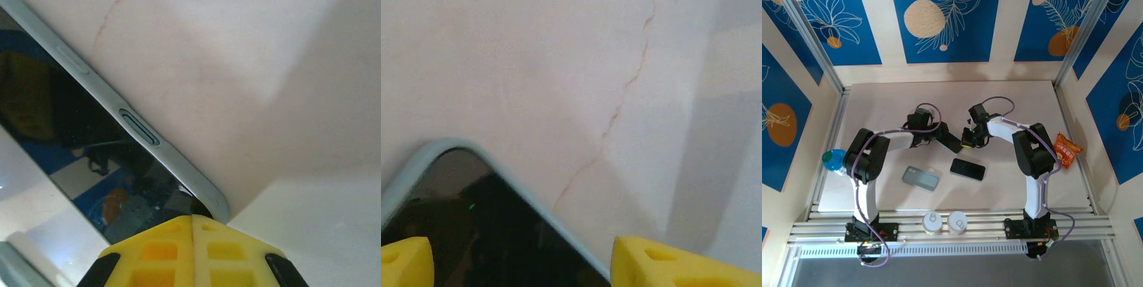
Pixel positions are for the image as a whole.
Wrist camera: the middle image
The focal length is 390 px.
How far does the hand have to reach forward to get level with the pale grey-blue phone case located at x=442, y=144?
about 0.031m
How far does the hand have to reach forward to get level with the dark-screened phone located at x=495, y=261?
about 0.017m
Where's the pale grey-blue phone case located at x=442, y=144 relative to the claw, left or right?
left
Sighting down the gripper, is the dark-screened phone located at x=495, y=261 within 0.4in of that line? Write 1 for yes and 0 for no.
0
